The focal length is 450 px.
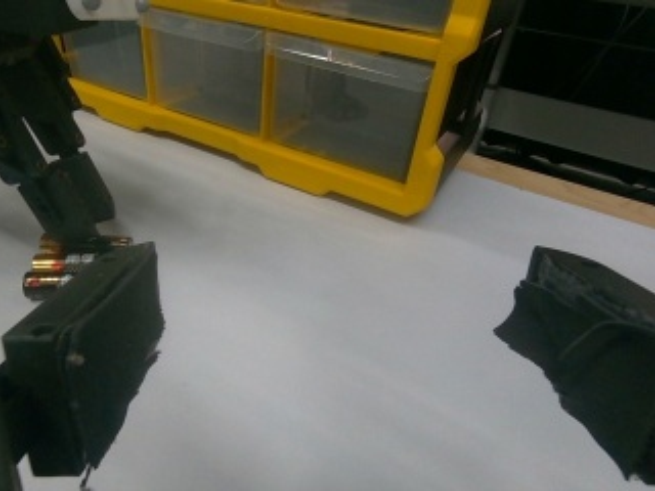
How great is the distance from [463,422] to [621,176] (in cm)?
170.5

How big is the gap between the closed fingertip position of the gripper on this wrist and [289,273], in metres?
0.15

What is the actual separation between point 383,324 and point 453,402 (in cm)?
5.2

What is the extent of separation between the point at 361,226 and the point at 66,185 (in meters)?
0.18

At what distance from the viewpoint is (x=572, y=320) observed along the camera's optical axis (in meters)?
0.09

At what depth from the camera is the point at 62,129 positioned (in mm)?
229

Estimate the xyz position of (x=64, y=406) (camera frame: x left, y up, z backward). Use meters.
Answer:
(0.037, -0.023, -0.060)

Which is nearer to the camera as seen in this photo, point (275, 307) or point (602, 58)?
point (275, 307)

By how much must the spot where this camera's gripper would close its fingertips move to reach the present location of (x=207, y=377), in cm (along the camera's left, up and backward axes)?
(5.3, -5.0, -8.0)

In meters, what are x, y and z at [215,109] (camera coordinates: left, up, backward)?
(0.091, 0.111, -0.356)

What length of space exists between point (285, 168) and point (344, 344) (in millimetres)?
161

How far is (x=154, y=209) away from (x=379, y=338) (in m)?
0.17

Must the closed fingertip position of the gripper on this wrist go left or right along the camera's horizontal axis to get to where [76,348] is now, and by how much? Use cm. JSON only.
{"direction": "left", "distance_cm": 3.6}

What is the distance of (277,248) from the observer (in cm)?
27.5

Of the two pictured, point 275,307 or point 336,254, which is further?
point 336,254

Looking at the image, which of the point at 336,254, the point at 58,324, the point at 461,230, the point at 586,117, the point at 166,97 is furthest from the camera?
the point at 586,117

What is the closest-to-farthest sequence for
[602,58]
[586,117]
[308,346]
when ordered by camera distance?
1. [308,346]
2. [602,58]
3. [586,117]

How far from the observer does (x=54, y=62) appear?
8.78 inches

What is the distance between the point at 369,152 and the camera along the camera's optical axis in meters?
0.31

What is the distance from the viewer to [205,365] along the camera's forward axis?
0.649ft

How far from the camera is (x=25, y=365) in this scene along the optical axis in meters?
0.06

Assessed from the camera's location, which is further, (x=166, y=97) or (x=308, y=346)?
(x=166, y=97)

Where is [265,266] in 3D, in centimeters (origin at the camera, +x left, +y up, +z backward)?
(3.7, -1.3, -25.9)

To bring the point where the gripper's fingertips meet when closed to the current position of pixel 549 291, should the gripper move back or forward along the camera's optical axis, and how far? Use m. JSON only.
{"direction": "back", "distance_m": 0.024}

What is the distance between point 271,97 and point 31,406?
11.67 inches

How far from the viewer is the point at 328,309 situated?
9.35 inches

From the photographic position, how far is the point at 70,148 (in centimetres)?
23.4
